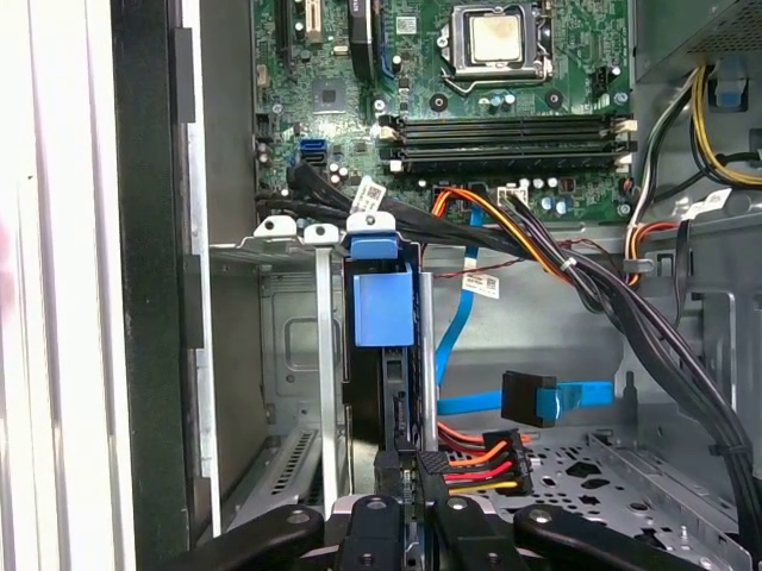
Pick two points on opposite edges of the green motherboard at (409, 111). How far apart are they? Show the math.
Actual size: about 24.4 cm
Edges: (255, 111), (629, 111)
Apparent size = 629 - 255 = 374 px
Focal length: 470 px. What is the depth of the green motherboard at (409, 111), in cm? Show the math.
Depth = focal length * actual size / apparent size = 470 * 24.4 / 374 = 30.7 cm
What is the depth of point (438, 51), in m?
0.31
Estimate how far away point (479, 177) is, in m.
0.30
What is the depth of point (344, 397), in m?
0.18
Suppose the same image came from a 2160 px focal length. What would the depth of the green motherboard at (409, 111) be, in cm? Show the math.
Depth = focal length * actual size / apparent size = 2160 * 24.4 / 374 = 140.9 cm
